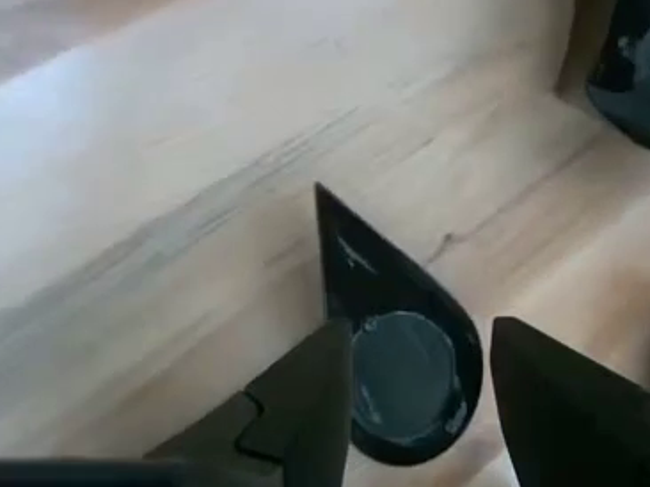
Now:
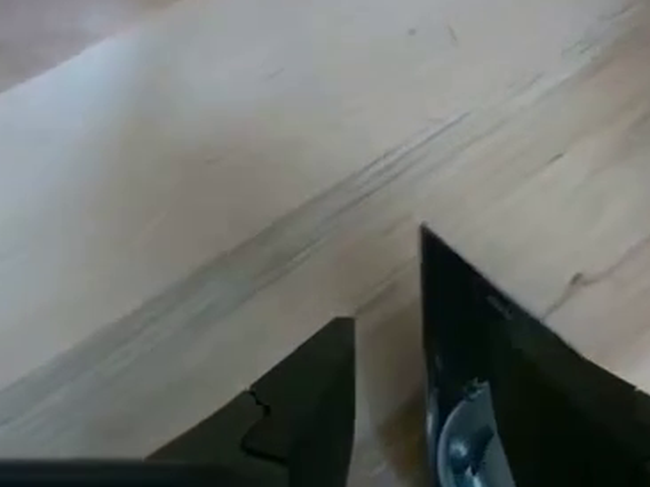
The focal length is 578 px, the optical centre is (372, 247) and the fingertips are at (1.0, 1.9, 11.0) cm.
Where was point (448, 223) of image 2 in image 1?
[343, 192]
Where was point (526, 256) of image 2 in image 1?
[406, 219]
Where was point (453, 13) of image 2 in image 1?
[346, 31]
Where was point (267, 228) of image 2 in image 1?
[199, 194]
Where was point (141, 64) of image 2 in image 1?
[105, 70]
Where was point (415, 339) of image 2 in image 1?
[315, 282]
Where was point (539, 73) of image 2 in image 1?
[412, 78]
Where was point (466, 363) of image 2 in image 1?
[362, 303]
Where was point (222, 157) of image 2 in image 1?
[165, 140]
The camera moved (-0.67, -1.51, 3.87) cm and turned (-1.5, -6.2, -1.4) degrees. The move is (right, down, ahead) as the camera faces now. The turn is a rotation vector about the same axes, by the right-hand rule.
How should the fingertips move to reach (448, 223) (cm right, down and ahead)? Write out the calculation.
Same point in image 1: (343, 192)
Lens distortion: small
Without the rotation = (343, 192) rotated by (1.5, 6.2, 1.4) degrees = (407, 177)
Disparity in y = 177 − 223 = -46 px
Pixels from centre = 177 − 247 = -70 px
Depth = (focal length × move down − pixels from centre × move ahead) ÷ disparity = (578 × (-1.51) − (-70) × 3.87) ÷ (-46) = (-872.78 − (-270.9)) ÷ (-46) = -601.88 ÷ (-46) = 13.1 cm
Right of the camera = (x − centre x) × depth ÷ focal length = (448 − 372) × 13.1 ÷ 578 = 1.7 cm
Down from the camera = (y − centre y) × depth ÷ focal length = (223 − 247) × 13.1 ÷ 578 = -0.5 cm
Offset = (right, down, depth) − fingertips = (1.7, -0.5, 13.1) − (1.0, 1.9, 11.0) = (0.7, -2.4, 2.1) cm
Would the fingertips close on that exact spot? no
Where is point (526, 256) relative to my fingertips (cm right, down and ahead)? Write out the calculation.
Same point in image 1: (406, 219)
Lens distortion: small
Without the rotation = (406, 219) rotated by (1.5, 6.2, 1.4) degrees = (470, 205)
Disparity in x = 470 − 526 = -56 px
Pixels from centre = 470 − 372 = 98 px
Depth = (focal length × move right − pixels from centre × move ahead) ÷ disparity = (578 × (-0.67) − 98 × 3.87) ÷ (-56) = (-387.26 − 379.26) ÷ (-56) = -766.52 ÷ (-56) = 13.7 cm
Right of the camera = (x − centre x) × depth ÷ focal length = (526 − 372) × 13.7 ÷ 578 = 3.7 cm
Down from the camera = (y − centre y) × depth ÷ focal length = (256 − 247) × 13.7 ÷ 578 = 0.2 cm
Offset = (right, down, depth) − fingertips = (3.7, 0.2, 13.7) − (1.0, 1.9, 11.0) = (2.7, -1.7, 2.7) cm
Would the fingertips close on that exact spot? no
